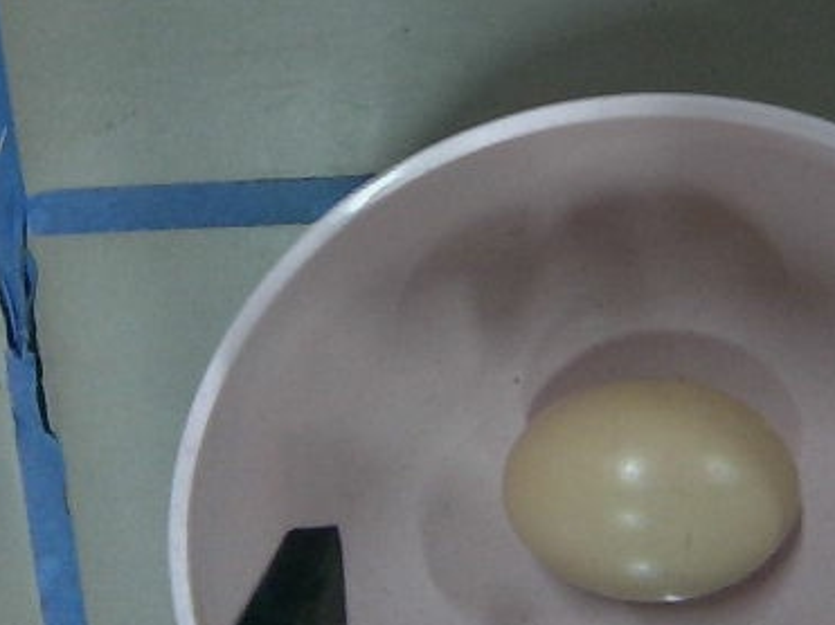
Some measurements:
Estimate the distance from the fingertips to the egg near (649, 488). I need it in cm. 3.3 centimetres
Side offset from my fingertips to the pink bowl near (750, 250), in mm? right by 23 millimetres
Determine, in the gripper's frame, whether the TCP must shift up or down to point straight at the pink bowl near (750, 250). up
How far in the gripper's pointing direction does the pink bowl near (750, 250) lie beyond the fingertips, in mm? 58 millimetres
